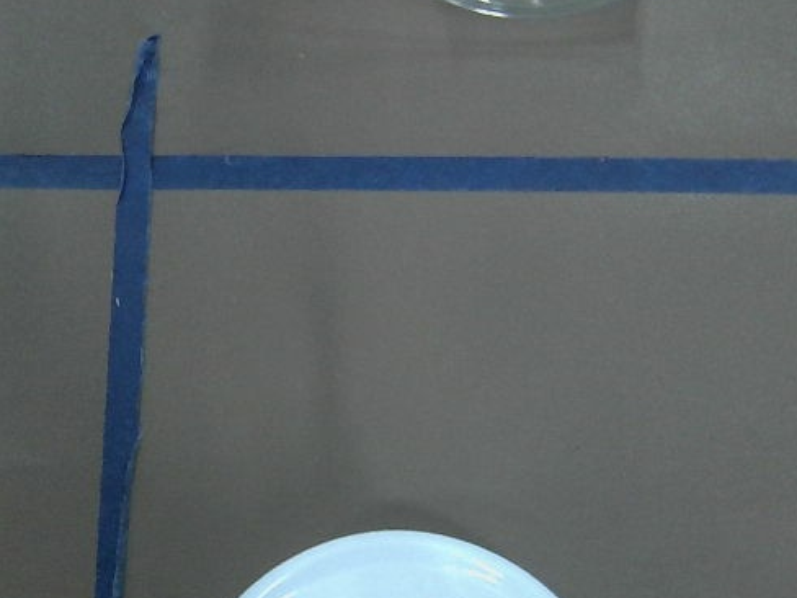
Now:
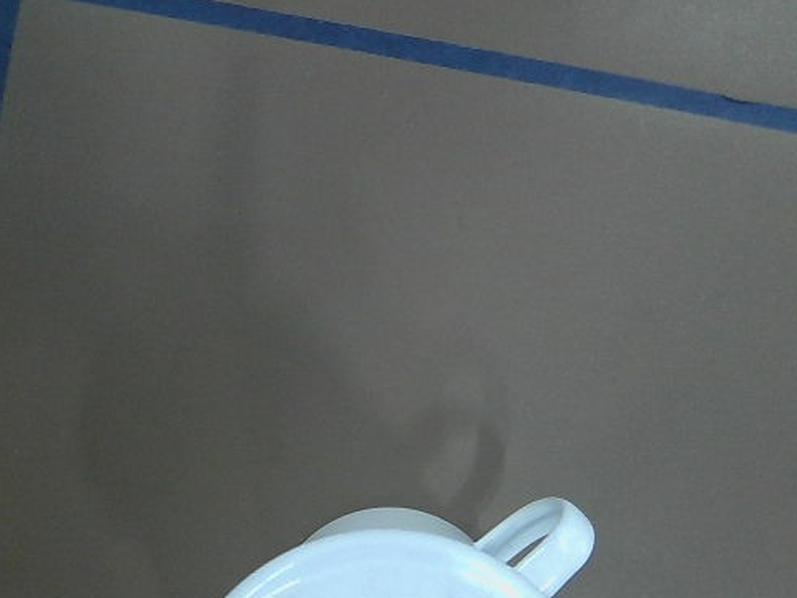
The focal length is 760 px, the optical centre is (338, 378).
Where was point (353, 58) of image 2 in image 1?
[664, 204]
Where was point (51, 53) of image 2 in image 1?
[210, 271]
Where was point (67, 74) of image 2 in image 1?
[239, 298]
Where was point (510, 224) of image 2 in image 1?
out of view
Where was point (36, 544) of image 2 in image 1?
out of view
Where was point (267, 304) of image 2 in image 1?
out of view
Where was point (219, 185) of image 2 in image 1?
[501, 426]
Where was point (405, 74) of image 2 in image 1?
[748, 215]
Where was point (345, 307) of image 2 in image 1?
[740, 587]
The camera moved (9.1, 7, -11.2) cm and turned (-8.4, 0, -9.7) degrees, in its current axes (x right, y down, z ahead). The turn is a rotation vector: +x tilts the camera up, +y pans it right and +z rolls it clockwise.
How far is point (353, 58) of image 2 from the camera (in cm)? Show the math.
In image 1: (664, 204)
Lens distortion: small
Corrected for the turn = (664, 204) rotated by (8.4, 0, 9.7) degrees = (712, 144)
Disparity in x = 712 − 353 = 359 px
Pixels from centre = 712 − 338 = 374 px
Depth = (focal length × move right − pixels from centre × move ahead) / disparity = (760 × 9.1 − 374 × (-11.2)) / 359 = (6916 − (-4188.8)) / 359 = 11104.8 / 359 = 30.9 cm
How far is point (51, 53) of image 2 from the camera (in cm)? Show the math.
In image 1: (210, 271)
Lens distortion: small
Corrected for the turn = (210, 271) rotated by (8.4, 0, 9.7) degrees = (236, 134)
Disparity in x = 236 − 51 = 185 px
Pixels from centre = 236 − 338 = -102 px
Depth = (focal length × move right − pixels from centre × move ahead) / disparity = (760 × 9.1 − (-102) × (-11.2)) / 185 = (6916 − 1142.4) / 185 = 5773.6 / 185 = 31.2 cm
